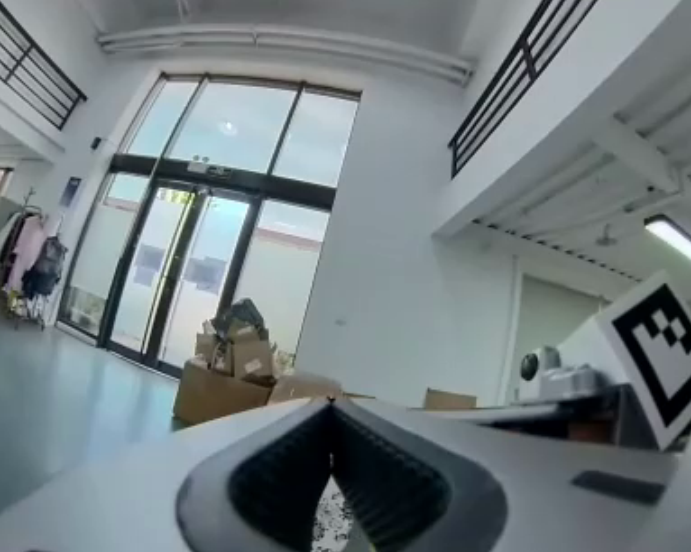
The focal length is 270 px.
[request] distance from camera to pixel (103, 291)?
[reply] 3.62 m.
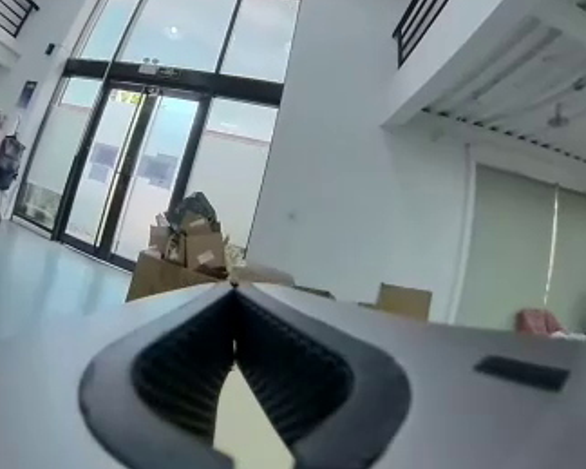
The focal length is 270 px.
[request] distance from camera to pixel (359, 47)?
[reply] 3.70 m.
